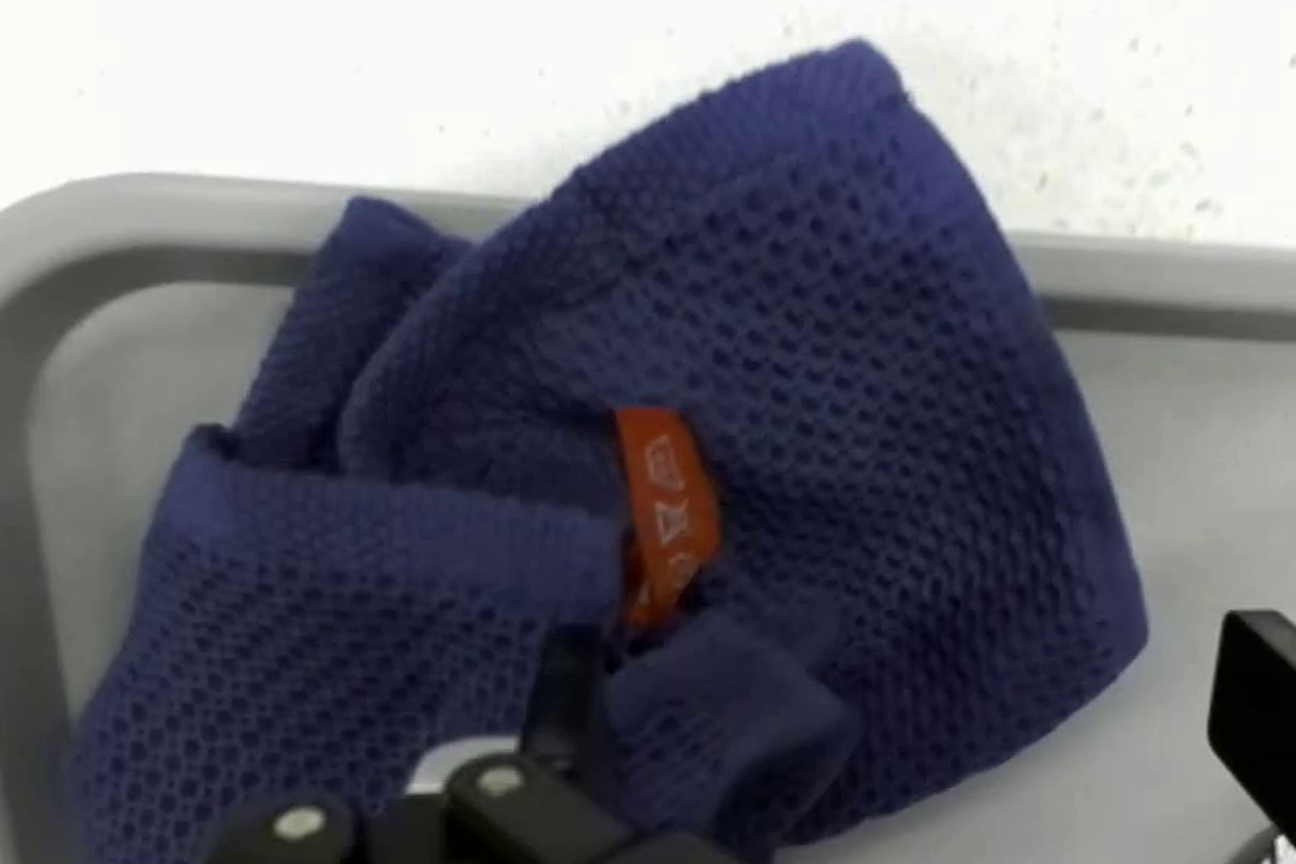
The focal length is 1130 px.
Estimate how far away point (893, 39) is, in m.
0.207
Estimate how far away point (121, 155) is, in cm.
20.3
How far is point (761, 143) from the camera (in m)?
0.185
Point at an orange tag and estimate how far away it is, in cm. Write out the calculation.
Pixel: (671, 508)
Endpoints: (666, 410), (672, 618)
Apparent span = √((672 - 666)² + (618 - 410)²) = 208 px
Real span ≈ 3.8 cm
Depth = focal length · real span / apparent span = 1130 · 3.8 / 208 = 20.6 cm
